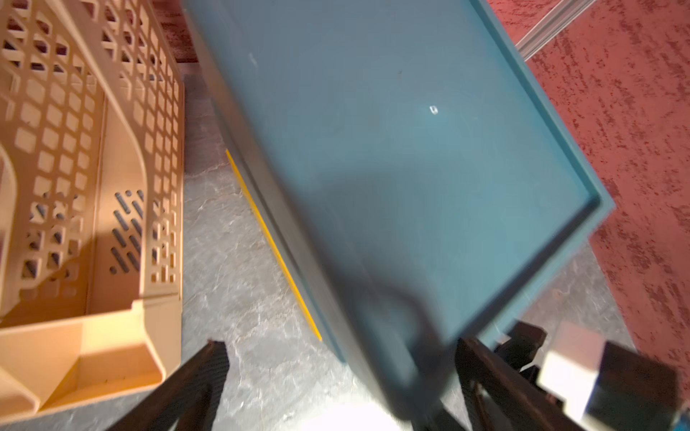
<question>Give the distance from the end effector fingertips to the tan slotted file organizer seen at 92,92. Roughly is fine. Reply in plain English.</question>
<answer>Straight-line range from the fingertips to the tan slotted file organizer: 37 cm.</answer>
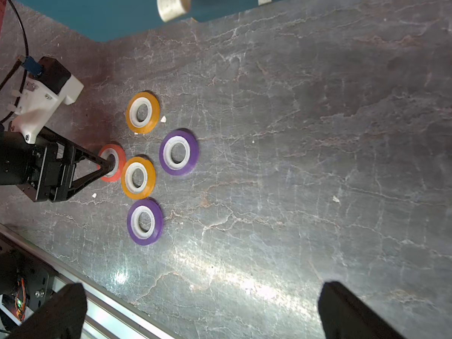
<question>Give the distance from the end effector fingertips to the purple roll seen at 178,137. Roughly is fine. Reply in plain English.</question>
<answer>Straight-line range from the fingertips to the purple roll seen at 178,137: 24 cm.</answer>
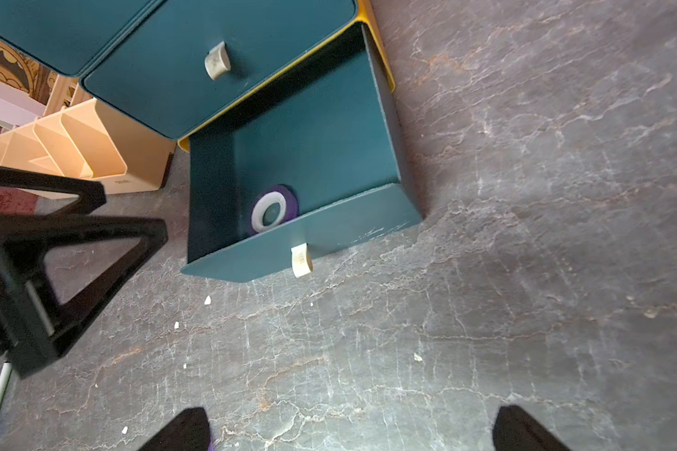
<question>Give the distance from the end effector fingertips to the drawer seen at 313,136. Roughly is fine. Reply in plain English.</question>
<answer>Straight-line range from the fingertips to the drawer seen at 313,136: 26 cm.</answer>
